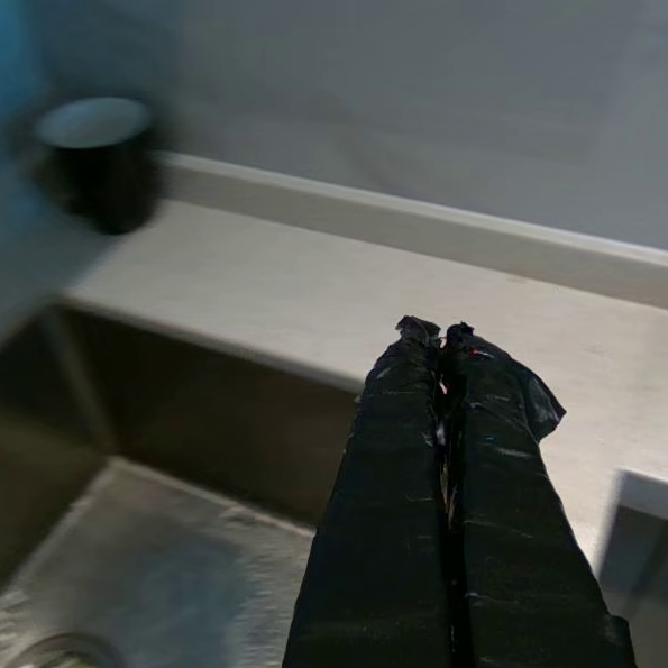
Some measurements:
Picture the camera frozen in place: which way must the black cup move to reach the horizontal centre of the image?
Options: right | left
right
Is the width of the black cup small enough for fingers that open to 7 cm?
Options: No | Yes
No
